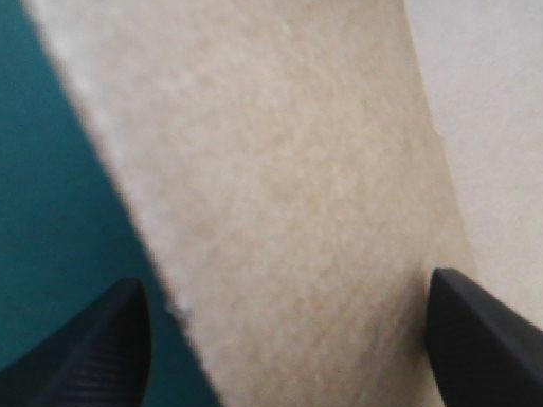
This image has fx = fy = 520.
Given the point at (239, 186) and the point at (354, 232), return the one farther from the camera.
Options: the point at (354, 232) | the point at (239, 186)
-> the point at (354, 232)
Farther one, the point at (468, 345) or the point at (413, 217)?
Options: the point at (413, 217) | the point at (468, 345)
-> the point at (413, 217)
So how far is the point at (239, 186) from the point at (268, 214), in inches?
-> 0.3 inches
